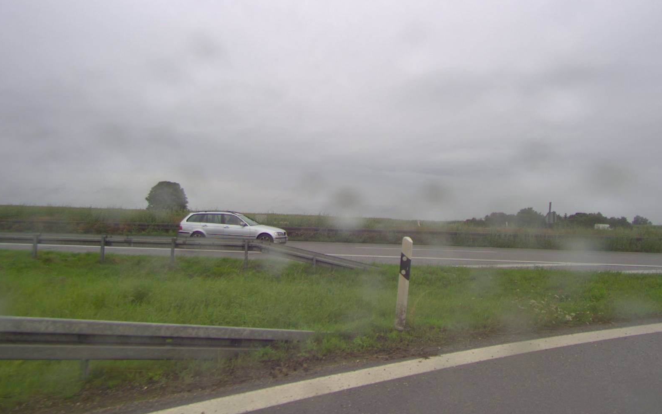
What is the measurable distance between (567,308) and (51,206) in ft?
96.7

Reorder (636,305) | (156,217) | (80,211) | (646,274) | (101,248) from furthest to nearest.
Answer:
(80,211) → (156,217) → (101,248) → (646,274) → (636,305)

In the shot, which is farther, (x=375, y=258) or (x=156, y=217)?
(x=156, y=217)

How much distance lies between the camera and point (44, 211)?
25887 millimetres

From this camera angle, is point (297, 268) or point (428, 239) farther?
point (428, 239)

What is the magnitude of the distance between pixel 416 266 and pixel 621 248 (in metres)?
16.8

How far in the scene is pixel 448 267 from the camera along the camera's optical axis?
10626 millimetres

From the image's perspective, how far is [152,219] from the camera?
1651cm

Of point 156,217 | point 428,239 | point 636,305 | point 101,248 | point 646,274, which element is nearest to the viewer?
point 636,305

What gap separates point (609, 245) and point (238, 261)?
20.3 meters

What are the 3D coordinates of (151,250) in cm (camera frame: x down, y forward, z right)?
(121, 1170, -515)

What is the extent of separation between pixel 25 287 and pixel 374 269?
23.6 ft

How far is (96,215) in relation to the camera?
2474 centimetres

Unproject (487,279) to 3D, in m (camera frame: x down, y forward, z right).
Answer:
(1.64, 9.77, 3.65)

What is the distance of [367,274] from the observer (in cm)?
997

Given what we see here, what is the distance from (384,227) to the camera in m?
23.3

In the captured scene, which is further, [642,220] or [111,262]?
[642,220]

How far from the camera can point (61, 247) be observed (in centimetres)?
1175

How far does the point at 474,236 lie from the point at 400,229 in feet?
13.2

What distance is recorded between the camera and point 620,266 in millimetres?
12425

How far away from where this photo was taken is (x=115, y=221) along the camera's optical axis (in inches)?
956

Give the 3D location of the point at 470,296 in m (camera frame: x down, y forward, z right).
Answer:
(1.70, 8.27, 2.75)

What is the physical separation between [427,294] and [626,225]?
22.2 m
